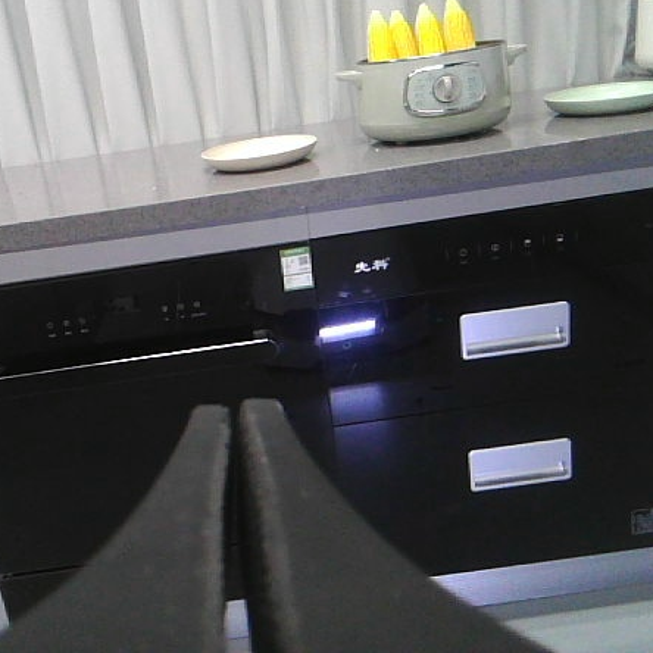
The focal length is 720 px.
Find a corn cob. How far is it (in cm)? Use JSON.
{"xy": [459, 31], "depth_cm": 121.5}
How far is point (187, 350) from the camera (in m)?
1.088
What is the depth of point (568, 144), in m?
1.008
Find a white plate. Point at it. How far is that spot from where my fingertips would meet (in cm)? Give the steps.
Where the fingertips would meet: at (229, 452), depth ≈ 12.0 cm
White plate: at (263, 159), depth ≈ 112.7 cm
Ahead = object depth − fingertip depth = 112.7 − 12.0 = 100.7 cm
Right of the fingertips ≈ 5.6 cm
Down from the fingertips ≈ -20.4 cm
Distance = √(ahead² + right² + down²) = √(100.7² + 5.6² + (-20.4)²) = 102.9 cm
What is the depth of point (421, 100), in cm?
110.1
